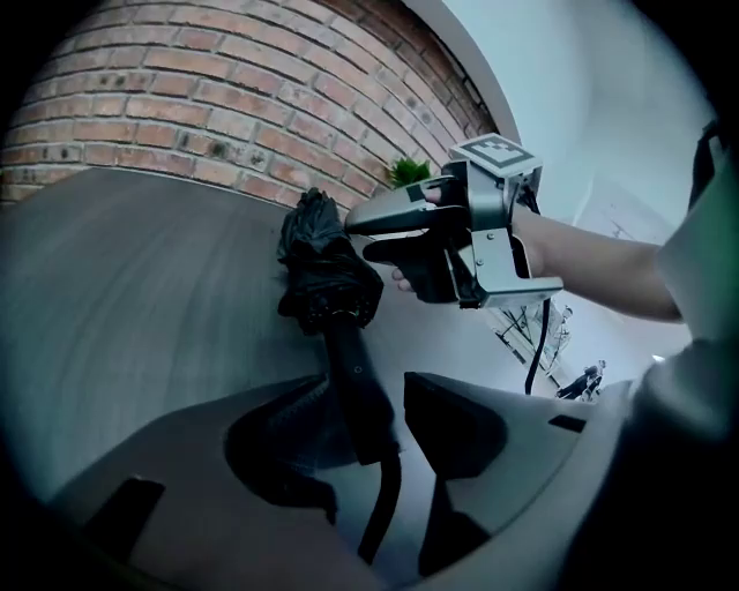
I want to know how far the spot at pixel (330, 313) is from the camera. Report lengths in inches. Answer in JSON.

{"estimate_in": 5.6}

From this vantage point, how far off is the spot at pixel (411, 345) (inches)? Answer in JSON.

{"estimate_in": 9.0}

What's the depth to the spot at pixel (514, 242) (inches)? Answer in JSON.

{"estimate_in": 4.1}

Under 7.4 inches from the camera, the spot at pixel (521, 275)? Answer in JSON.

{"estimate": true}

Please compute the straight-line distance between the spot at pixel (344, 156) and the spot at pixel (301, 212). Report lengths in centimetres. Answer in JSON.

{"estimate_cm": 32.3}

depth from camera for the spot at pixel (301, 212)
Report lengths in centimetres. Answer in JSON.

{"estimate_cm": 21.5}

